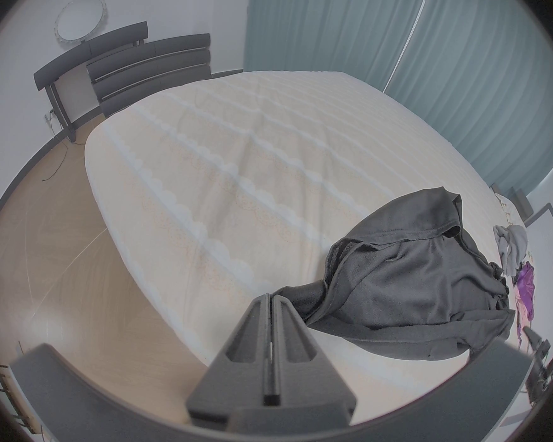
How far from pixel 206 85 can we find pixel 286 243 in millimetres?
449

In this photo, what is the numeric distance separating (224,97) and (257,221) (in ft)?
1.025

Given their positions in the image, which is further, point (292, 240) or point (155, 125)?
point (155, 125)

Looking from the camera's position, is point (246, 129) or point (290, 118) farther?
point (290, 118)

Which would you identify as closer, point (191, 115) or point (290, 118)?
point (191, 115)

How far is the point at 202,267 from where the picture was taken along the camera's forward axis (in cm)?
13.3

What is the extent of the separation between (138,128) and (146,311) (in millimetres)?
542

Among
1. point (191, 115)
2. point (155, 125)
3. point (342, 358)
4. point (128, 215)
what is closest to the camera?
point (342, 358)

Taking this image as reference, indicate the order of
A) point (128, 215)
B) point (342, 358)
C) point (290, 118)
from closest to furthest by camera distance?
point (342, 358) < point (128, 215) < point (290, 118)

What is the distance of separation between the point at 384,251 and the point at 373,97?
0.846 m

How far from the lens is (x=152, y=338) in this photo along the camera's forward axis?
1.225ft

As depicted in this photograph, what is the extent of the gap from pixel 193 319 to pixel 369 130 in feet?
1.584

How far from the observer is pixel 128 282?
430 millimetres

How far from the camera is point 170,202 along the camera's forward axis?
154 millimetres

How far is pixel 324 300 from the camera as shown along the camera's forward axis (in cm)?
12.3

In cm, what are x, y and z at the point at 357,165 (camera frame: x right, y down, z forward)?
(13.3, -9.0, 24.5)

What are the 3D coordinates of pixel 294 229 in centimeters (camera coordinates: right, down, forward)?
(1.9, 0.9, 16.7)

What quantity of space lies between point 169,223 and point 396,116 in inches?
33.13

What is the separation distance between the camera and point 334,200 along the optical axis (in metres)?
0.198

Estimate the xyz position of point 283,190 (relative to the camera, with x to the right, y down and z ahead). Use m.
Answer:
(0.008, -0.036, 0.189)

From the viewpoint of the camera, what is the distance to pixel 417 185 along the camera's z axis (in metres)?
0.263

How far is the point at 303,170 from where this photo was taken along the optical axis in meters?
0.212

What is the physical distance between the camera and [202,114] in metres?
0.244
